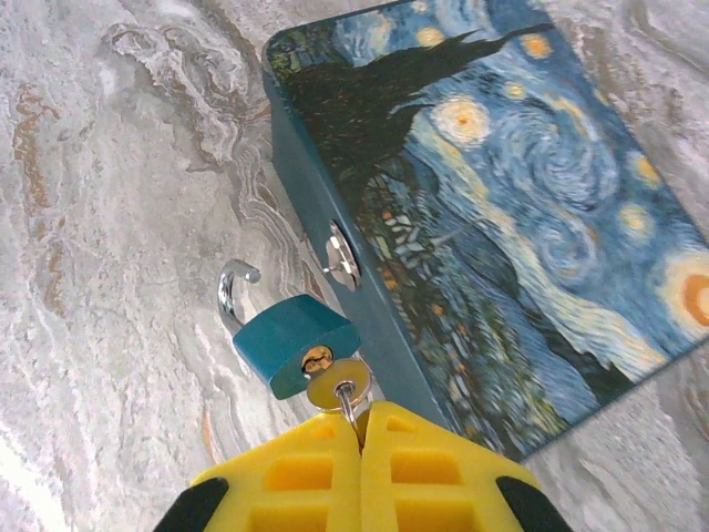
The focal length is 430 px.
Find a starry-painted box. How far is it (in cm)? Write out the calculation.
Pixel: (521, 188)
Endpoints: (321, 20), (593, 414)
Size in the image = sqrt((593 - 321)^2 + (414 - 20)^2) = 479 px
Real size: about 17.3 cm
Distance from the camera = focal length * real size / size in the image = 430 * 17.3 / 479 = 15.5 cm
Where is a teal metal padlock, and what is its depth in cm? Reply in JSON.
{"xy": [290, 338], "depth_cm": 9.7}
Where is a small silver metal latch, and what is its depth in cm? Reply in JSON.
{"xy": [340, 257], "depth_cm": 16.5}
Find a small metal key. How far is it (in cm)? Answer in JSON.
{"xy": [336, 387], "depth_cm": 9.5}
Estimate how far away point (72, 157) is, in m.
0.213
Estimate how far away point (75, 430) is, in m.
0.178
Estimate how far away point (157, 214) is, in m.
0.211
